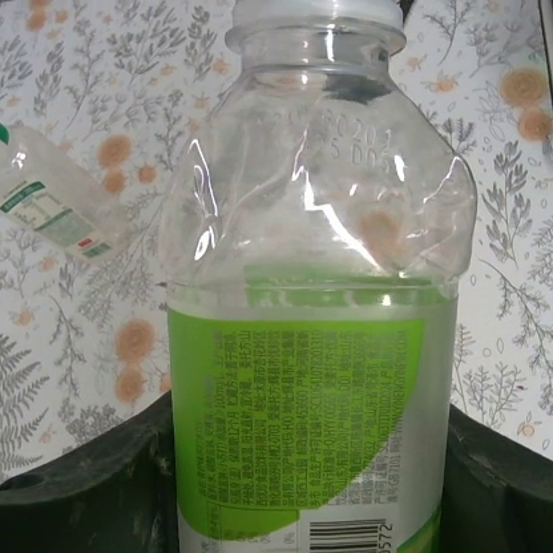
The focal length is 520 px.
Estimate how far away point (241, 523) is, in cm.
8.5
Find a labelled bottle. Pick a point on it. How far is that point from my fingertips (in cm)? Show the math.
Where the fingertips would meet: pixel (307, 385), depth ≈ 14.9 cm
Labelled bottle: pixel (310, 265), depth ≈ 7.8 cm
Forward = object depth − fingertip depth = 7.8 − 14.9 = -7.1 cm
Right of the fingertips ≈ 0.0 cm
Down from the fingertips ≈ -2.7 cm
Straight-line distance = √(forward² + right² + down²) = √((-7.1)² + 0.0² + (-2.7)²) = 7.6 cm
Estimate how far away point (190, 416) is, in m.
0.087
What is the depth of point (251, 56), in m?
0.090
